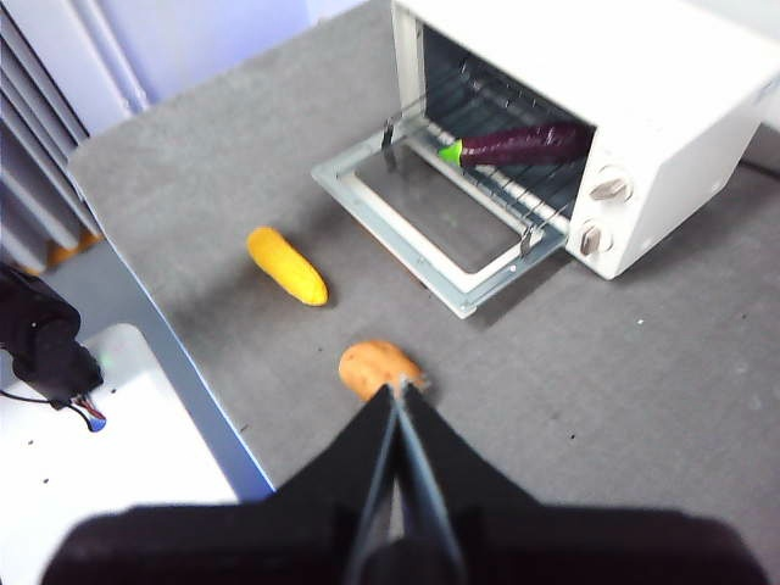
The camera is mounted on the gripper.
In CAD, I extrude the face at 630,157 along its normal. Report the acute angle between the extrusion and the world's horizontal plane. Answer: 1°.
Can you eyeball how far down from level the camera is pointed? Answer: 57°.
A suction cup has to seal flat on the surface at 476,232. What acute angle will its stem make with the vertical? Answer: 1°.
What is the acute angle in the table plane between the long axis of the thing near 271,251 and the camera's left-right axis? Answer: 49°.
